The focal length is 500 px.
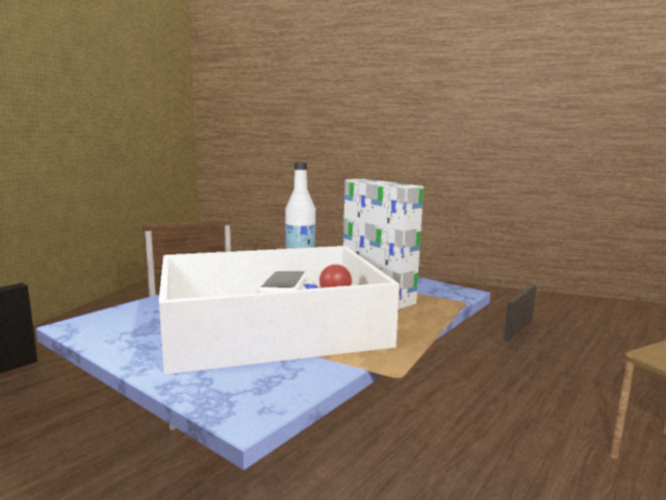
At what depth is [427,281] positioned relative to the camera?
1.303 meters

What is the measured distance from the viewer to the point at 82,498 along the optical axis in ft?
5.837

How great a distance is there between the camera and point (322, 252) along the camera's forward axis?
113.1cm

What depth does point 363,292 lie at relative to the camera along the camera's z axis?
33.82 inches

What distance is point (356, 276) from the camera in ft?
3.491

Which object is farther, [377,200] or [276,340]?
[377,200]

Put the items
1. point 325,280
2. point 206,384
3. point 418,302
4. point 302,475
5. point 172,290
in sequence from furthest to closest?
point 302,475 → point 418,302 → point 172,290 → point 325,280 → point 206,384

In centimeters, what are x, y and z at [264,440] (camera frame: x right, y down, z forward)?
(-8.7, 24.3, 63.6)

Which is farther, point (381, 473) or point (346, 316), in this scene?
point (381, 473)

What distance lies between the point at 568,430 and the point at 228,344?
6.575 ft

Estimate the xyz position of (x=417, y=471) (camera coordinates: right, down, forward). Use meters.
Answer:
(0.334, 0.871, 1.955)

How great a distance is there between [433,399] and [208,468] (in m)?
1.130

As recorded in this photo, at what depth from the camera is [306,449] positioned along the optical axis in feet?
6.808

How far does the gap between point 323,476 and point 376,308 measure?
1.300 metres

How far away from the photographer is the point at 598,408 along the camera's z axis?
2.425 metres

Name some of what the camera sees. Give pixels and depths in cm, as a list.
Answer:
- phone [283, 281]: 98.2 cm
- bottle [300, 213]: 122.4 cm
- box [386, 229]: 109.4 cm

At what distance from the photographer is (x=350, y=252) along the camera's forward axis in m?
1.096

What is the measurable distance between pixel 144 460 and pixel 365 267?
59.51 inches
